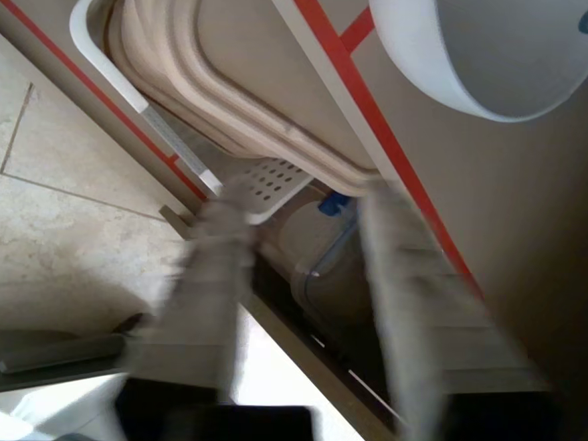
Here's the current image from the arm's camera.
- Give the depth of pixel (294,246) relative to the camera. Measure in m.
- Roughly 0.537 m
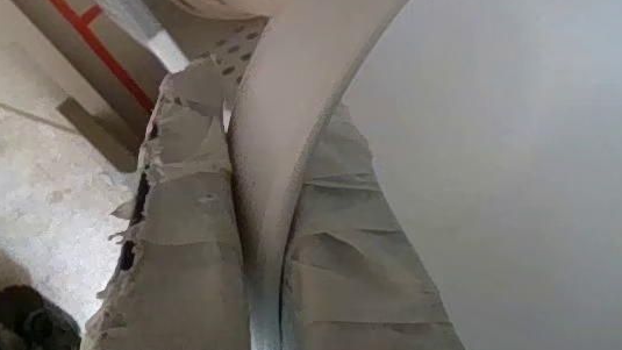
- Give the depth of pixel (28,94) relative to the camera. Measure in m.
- Roughly 0.637 m
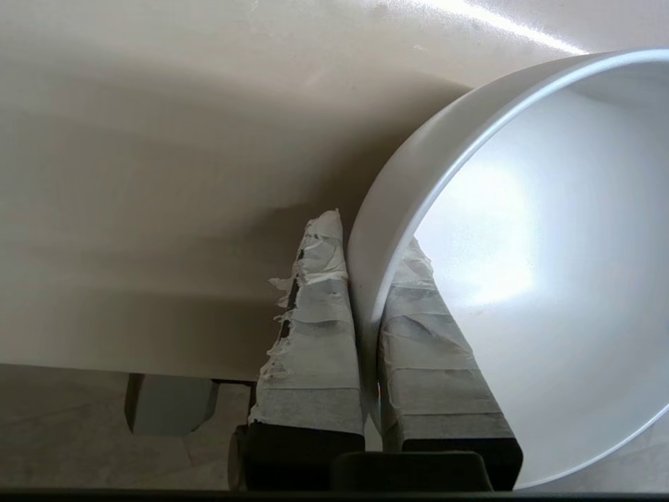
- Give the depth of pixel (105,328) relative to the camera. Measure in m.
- Roughly 0.161 m
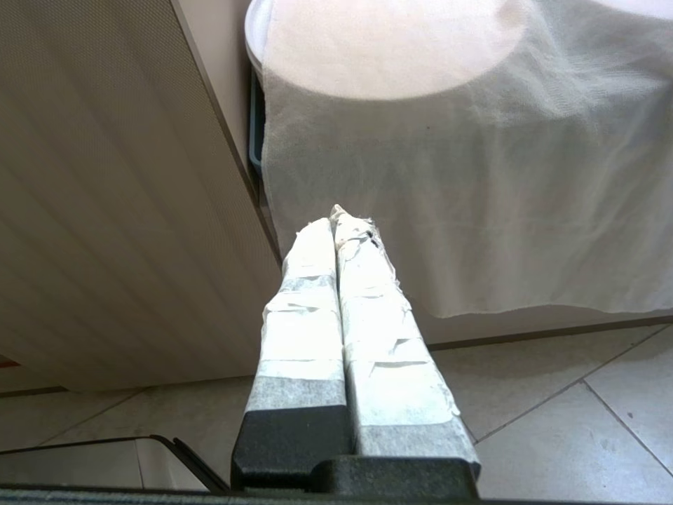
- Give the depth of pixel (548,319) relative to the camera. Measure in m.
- Roughly 0.626 m
